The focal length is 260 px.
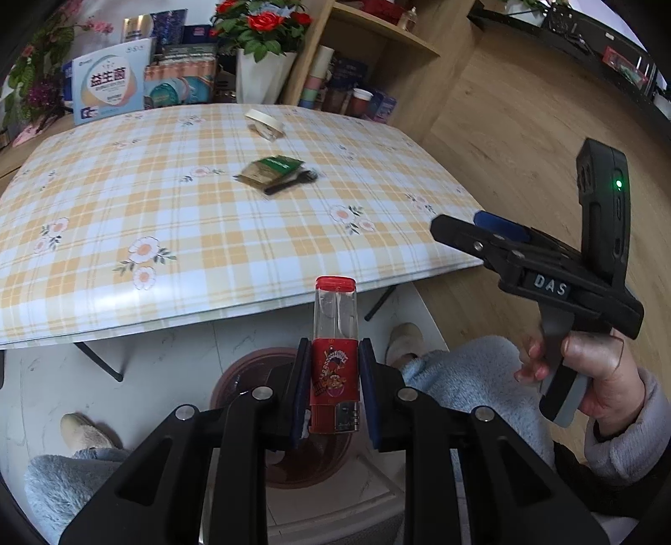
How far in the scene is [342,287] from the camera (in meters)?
0.140

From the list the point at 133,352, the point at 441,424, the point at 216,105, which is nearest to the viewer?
the point at 441,424

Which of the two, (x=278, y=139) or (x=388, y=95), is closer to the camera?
(x=278, y=139)

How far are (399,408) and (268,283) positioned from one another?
217mm

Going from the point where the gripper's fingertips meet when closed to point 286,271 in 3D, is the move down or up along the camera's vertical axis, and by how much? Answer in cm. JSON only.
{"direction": "up", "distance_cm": 4.3}

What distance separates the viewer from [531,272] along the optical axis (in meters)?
0.099

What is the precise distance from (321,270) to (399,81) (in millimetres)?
911

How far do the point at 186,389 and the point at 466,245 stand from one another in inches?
27.66

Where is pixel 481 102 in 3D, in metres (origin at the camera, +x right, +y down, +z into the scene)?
(0.496, -0.591, 0.608)

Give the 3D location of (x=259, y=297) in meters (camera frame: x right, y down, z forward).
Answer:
(-0.077, 0.019, 0.261)

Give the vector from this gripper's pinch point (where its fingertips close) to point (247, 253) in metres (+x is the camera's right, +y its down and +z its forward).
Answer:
(-0.094, -0.063, 0.140)

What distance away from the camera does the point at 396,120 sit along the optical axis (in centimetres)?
82.6

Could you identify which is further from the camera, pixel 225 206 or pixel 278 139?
pixel 278 139

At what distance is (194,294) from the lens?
0.230 metres

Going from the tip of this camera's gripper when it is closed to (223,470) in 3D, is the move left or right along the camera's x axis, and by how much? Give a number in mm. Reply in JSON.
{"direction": "left", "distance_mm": 26}

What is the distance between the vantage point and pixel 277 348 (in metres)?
0.452

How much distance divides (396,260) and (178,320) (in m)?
0.285

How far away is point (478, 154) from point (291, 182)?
2.231 feet

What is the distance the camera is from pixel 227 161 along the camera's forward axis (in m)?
0.362

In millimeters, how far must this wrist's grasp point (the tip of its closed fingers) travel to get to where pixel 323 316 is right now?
17

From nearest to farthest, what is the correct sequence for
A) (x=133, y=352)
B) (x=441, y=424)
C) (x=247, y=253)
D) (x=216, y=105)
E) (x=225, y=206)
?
(x=441, y=424), (x=247, y=253), (x=225, y=206), (x=216, y=105), (x=133, y=352)

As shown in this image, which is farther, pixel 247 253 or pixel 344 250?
pixel 344 250

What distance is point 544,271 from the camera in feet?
0.310

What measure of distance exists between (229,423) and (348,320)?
0.078 m

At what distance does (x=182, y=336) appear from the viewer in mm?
636

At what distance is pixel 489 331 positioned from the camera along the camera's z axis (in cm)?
74.8

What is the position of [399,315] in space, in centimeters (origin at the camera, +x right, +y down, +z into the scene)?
(24.2, 13.5, 93.3)
